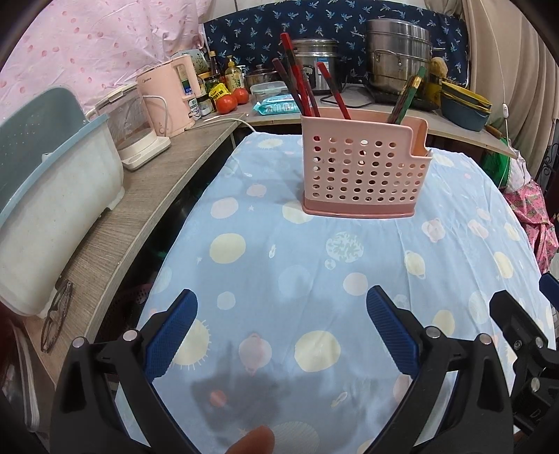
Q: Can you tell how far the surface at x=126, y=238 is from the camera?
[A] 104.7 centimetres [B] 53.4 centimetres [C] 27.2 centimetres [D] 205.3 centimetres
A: C
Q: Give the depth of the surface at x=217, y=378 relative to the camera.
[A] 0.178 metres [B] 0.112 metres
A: A
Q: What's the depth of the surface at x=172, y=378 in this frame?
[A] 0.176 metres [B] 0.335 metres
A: A
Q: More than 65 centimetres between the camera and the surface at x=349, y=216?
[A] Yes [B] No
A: B
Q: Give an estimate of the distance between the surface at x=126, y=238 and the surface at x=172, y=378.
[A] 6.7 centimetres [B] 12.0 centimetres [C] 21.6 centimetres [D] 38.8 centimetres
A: C
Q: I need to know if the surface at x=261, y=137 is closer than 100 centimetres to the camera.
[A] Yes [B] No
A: A
